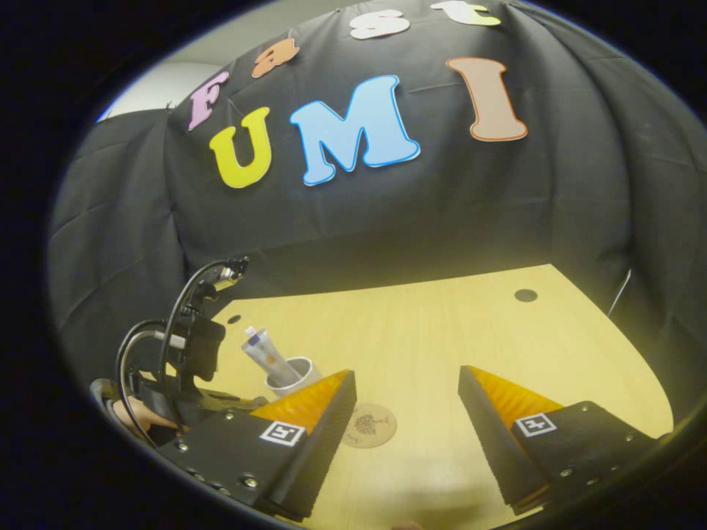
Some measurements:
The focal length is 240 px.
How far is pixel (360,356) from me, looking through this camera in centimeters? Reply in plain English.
The camera is 41.2 cm from pixel (360,356).
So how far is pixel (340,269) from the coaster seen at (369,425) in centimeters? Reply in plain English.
I get 53.4 cm.
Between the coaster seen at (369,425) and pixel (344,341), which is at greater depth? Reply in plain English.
Pixel (344,341), it's more distant.
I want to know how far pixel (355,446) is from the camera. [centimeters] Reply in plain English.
Maybe 22.0 cm.
